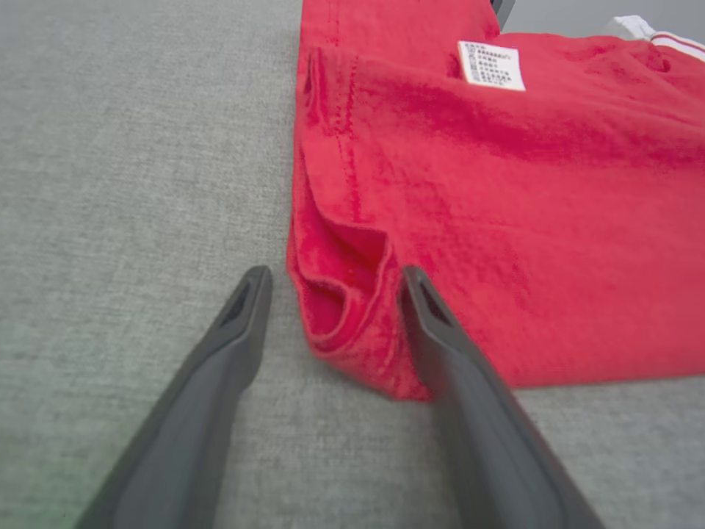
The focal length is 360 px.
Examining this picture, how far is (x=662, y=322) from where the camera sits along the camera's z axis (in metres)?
0.105

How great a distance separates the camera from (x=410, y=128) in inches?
5.23

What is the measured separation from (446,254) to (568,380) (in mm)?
46

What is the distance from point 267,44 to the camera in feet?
0.585

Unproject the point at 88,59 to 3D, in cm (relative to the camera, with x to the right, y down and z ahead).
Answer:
(-11.5, -8.9, 14.7)

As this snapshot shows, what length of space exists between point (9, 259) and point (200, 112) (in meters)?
0.079

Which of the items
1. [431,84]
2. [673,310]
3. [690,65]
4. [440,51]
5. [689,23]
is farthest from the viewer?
[689,23]

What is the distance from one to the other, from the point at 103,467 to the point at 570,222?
143 mm

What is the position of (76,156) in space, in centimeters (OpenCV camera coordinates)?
(-8.9, -3.5, 11.2)

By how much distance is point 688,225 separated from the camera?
12.8 centimetres

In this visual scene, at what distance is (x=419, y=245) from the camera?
0.107m

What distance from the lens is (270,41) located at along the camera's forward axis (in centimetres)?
18.1

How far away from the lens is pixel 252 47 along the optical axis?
0.175m

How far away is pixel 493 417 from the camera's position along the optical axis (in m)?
0.065

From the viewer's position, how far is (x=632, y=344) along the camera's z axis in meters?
0.100

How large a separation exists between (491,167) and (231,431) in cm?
11.8

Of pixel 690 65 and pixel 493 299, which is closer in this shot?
pixel 493 299

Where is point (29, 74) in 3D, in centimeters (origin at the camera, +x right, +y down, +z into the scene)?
(-13.0, -7.7, 13.5)

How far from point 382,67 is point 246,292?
0.093m

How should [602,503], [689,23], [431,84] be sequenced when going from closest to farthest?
[602,503] < [431,84] < [689,23]

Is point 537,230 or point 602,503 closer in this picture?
point 602,503

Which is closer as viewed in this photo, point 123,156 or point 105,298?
point 105,298

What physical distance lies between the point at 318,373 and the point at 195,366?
28mm
